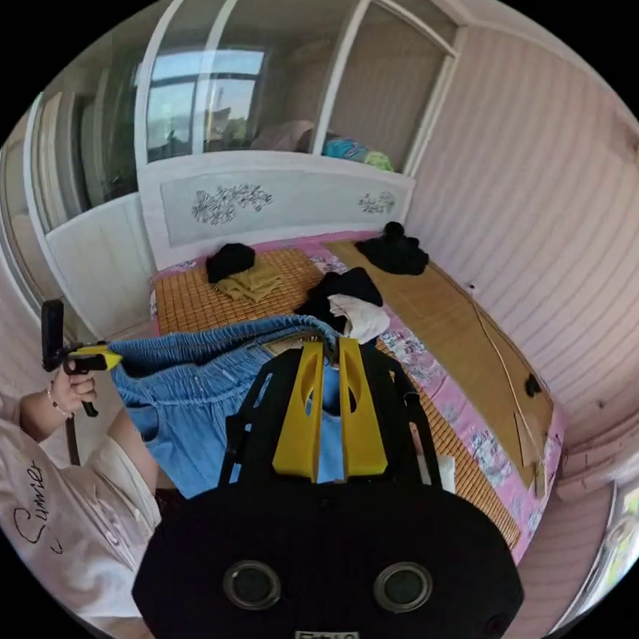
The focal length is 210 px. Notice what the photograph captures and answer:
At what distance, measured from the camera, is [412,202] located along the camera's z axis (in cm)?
141.3

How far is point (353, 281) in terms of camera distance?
0.875 m

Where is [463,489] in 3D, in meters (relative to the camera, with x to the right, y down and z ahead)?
(0.514, 0.595, 0.482)

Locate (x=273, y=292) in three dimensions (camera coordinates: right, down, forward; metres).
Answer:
(-0.198, -0.118, 0.899)

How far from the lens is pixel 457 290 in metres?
1.317

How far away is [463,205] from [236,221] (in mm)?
1412

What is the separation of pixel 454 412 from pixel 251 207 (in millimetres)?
1285

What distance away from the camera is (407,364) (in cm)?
81.1

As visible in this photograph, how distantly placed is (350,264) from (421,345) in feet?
1.934

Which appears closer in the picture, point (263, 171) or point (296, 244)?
point (263, 171)

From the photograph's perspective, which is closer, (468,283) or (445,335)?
(445,335)

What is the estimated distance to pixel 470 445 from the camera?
1.985 feet

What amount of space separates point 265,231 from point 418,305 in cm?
91.2

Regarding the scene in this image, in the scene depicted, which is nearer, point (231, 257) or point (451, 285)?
point (231, 257)

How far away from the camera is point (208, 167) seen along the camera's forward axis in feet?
2.259

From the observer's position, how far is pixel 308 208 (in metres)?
1.084

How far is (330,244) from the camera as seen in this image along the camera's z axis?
1.285m

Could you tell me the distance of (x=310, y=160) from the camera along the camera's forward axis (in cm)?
90.1

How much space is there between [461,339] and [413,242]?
0.834 meters

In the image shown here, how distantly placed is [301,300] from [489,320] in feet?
4.235

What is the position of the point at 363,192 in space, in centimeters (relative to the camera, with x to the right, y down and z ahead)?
(26.2, -80.1, 118.6)
